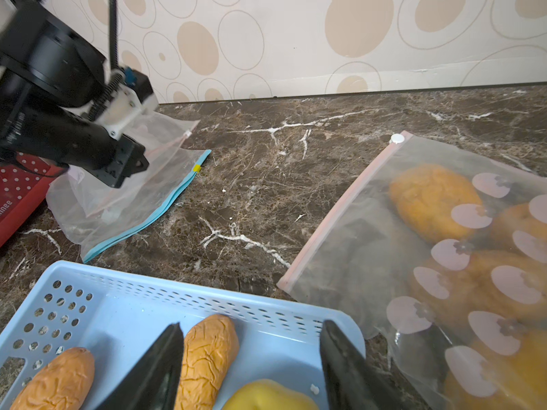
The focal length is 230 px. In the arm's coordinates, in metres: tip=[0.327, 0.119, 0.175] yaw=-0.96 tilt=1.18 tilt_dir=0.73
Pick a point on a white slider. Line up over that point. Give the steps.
White slider: pixel (396, 138)
Spot straight below the gripper: (298, 377)
Error right in the picture ≈ 0.162 m
Error up in the picture ≈ 0.235 m
Picture right, in the arm's axes = (cos(yaw), sin(yaw)) = (cos(-0.96), sin(-0.96)) = (0.574, -0.819)
Picture up, in the arm's axes = (-sin(yaw), cos(yaw)) = (0.819, 0.574)
Move = error right × picture right + error up × picture up = 0.162 × (0.574, -0.819) + 0.235 × (0.819, 0.574) = (0.285, 0.002) m
New position = tip + move = (0.327, 0.119) + (0.285, 0.002) = (0.612, 0.121) m
Length of the move = √(0.285² + 0.002²) = 0.285 m
Lined up before moving (within 0.02 m)? 0.285 ≥ 0.02, so no
